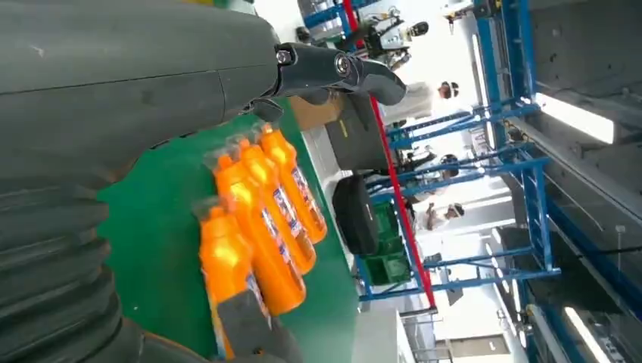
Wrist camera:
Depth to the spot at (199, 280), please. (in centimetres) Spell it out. Forty-four centimetres.
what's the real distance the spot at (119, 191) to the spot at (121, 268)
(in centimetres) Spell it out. Eight centimetres.
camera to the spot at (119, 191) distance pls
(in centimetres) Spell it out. Thirty-six centimetres.
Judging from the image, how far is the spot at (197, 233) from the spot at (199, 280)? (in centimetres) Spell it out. Seven centimetres.
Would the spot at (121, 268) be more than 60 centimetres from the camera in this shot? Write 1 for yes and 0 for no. 0
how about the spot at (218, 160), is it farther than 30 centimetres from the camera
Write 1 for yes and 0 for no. 1
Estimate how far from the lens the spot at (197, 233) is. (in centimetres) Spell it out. Forty-six centimetres.
